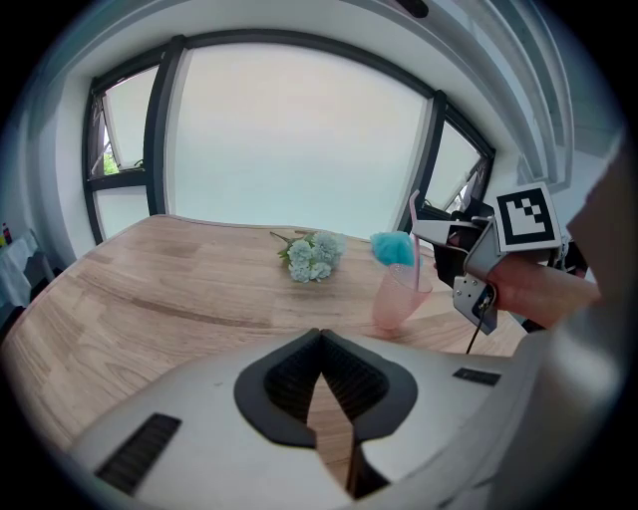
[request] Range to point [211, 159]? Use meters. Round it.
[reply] 0.64 m
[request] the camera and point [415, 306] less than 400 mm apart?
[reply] yes
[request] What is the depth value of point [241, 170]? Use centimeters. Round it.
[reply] 71 cm
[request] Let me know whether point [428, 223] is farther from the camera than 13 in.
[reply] no
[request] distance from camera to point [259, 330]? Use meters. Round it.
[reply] 0.18 m
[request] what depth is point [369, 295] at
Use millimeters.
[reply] 297 mm
